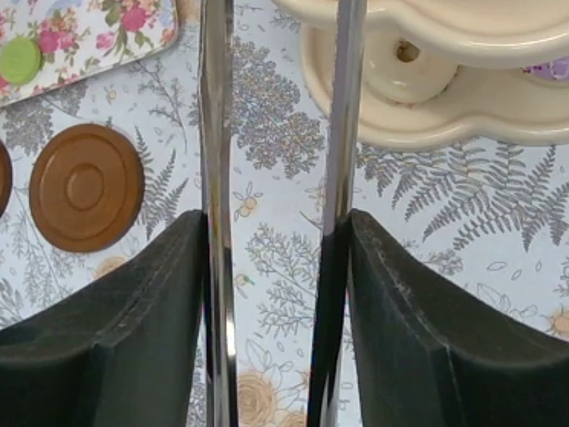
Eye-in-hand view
[request] If the robot turned its wrist camera as little as possible so that the cream donut just slipped out of view, would it turn left or right?
[reply] Left.
[request] If the cream donut were pushed a little toward the right edge of the frame, would it get farther from the centre?
[reply] Yes.
[request] Suppose I mirror this picture across its vertical axis. Would the saucers at column 86, row 185 then appear on the left or right?
[reply] Right.
[request] Which way, left or right, is the wrong direction to pan the camera to centre the saucers at column 86, row 185?
[reply] Right.
